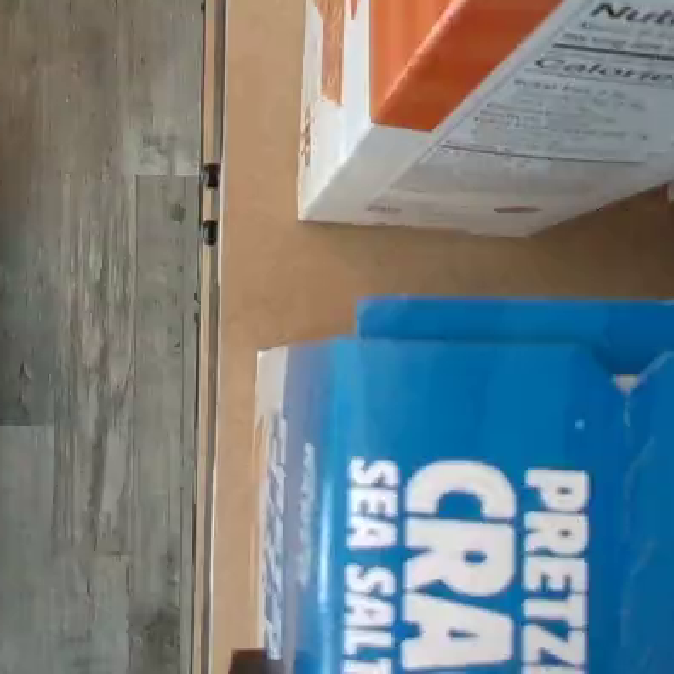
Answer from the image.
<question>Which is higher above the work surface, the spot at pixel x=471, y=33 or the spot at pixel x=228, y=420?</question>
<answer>the spot at pixel x=471, y=33</answer>
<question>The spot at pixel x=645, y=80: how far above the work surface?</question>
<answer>17.0 cm</answer>
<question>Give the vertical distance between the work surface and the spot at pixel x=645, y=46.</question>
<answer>18.3 cm</answer>
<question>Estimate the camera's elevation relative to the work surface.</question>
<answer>31.0 cm</answer>
